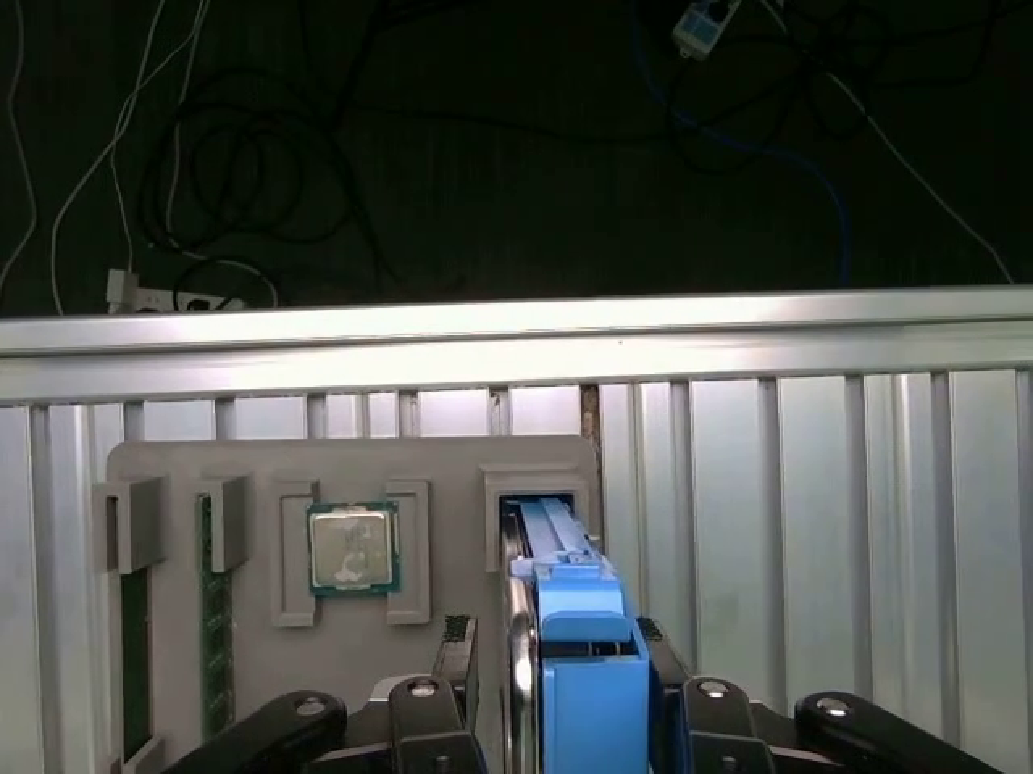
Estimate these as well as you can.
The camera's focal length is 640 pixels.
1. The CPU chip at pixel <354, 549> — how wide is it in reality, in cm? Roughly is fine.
4 cm
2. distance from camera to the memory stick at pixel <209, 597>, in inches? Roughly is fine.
10 in
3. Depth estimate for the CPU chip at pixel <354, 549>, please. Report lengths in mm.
256 mm
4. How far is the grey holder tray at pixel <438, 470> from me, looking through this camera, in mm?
269 mm
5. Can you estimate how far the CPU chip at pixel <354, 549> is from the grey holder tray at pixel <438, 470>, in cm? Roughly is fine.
5 cm
